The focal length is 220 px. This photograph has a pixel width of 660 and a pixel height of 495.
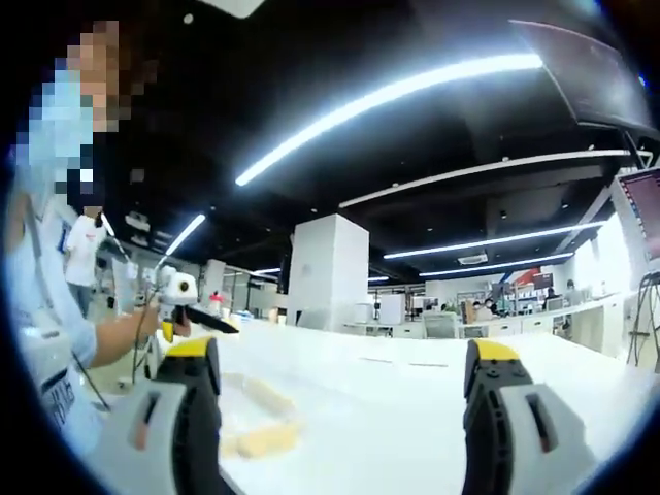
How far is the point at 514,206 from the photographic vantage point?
10.496 feet

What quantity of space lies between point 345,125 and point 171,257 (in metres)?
6.26

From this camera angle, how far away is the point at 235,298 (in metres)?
5.90

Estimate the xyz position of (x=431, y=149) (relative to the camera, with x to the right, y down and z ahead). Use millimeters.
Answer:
(1196, -1362, 2529)

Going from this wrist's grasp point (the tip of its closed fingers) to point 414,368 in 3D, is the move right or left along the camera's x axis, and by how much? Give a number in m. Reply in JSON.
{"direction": "right", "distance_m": 0.184}

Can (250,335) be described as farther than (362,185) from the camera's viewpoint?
No

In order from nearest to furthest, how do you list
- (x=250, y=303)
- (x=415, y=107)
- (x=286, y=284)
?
(x=415, y=107) < (x=286, y=284) < (x=250, y=303)

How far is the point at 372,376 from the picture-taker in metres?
0.45

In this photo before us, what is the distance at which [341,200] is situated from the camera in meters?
3.78

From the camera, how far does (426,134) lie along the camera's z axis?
2321mm

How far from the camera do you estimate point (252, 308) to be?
5.67 meters

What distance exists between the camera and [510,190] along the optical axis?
2.80 m

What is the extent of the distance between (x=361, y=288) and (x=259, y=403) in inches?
149.01

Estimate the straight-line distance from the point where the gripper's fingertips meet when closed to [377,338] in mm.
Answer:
1194

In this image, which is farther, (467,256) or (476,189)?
(467,256)

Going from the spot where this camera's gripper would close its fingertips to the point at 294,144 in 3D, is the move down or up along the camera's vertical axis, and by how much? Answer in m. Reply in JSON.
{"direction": "up", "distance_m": 1.251}

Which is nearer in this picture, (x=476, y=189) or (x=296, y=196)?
(x=476, y=189)

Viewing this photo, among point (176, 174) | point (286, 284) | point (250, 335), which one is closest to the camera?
point (250, 335)

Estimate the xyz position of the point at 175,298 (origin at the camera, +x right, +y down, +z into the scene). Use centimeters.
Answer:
(-33.4, 9.7, 33.2)

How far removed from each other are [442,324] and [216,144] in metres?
3.73

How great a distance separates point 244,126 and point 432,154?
99.91 inches

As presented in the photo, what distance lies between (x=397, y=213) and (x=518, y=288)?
4.56 m

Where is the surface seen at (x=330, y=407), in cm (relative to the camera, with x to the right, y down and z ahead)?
(-1.9, 24.6, 27.3)

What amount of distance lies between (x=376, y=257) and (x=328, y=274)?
2.21 metres

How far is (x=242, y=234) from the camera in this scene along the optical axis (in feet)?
16.51

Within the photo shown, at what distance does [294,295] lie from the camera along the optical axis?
12.507 feet

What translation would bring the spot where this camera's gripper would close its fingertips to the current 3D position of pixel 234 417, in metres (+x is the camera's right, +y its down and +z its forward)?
(-0.149, 0.157, 0.061)
